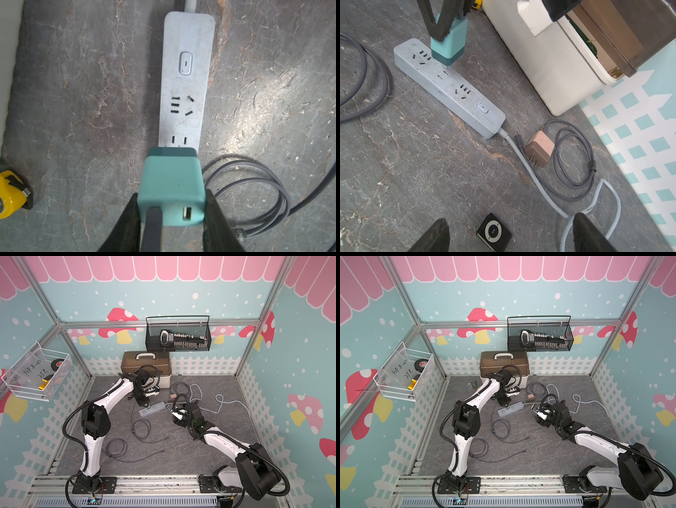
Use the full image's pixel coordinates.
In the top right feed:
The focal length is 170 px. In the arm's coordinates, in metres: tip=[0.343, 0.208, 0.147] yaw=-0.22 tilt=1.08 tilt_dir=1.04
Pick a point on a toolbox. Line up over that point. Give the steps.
Toolbox: pixel (557, 69)
Where the gripper would land: (450, 237)
Error right in the picture ≈ 0.129 m
Error up in the picture ≈ 0.257 m
Picture right, in the arm's axes = (cos(yaw), sin(yaw)) = (cos(-0.22), sin(-0.22)) = (0.976, -0.218)
Picture up, in the arm's axes = (-sin(yaw), cos(yaw)) = (0.218, 0.976)
Move = error right · picture right + error up · picture up = 0.129 · (0.976, -0.218) + 0.257 · (0.218, 0.976) = (0.182, 0.223) m
New position = tip + move = (0.343, 0.208) + (0.182, 0.223) = (0.525, 0.431) m
Distance to move = √(0.182² + 0.223²) = 0.288 m
Already lined up (within 0.02 m)? 0.288 ≥ 0.02, so no
